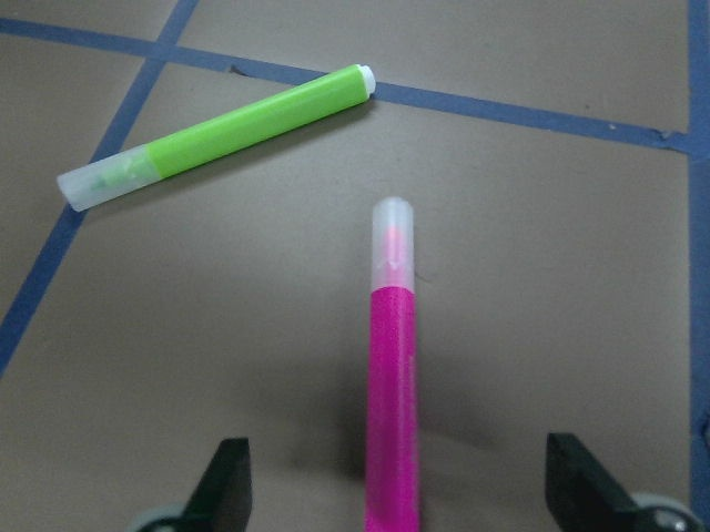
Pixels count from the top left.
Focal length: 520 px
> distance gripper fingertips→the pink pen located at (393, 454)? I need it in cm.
~0.2 cm.
